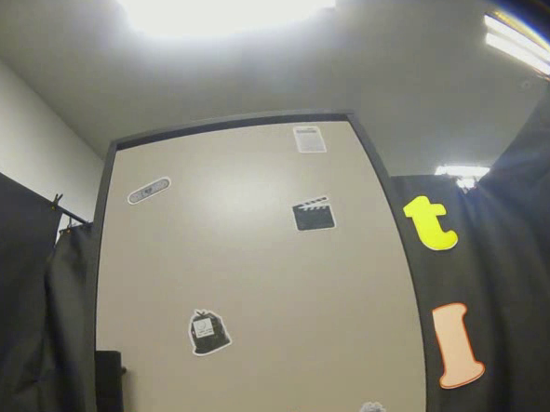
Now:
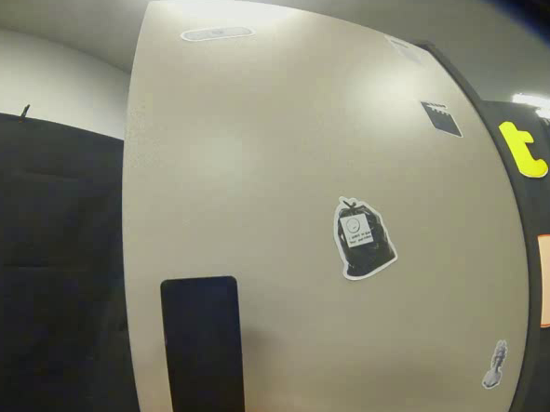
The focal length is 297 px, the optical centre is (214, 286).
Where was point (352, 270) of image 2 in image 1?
[198, 350]
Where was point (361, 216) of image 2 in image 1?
[207, 319]
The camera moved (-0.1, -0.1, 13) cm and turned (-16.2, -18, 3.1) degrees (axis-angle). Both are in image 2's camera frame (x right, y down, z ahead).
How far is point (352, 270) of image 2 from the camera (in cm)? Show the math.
In image 1: (198, 350)
Lens distortion: too large to triangulate
Depth ≈ 14.8 cm
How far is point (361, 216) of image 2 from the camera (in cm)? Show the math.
In image 1: (207, 319)
Lens distortion: too large to triangulate
Depth ≈ 14.6 cm
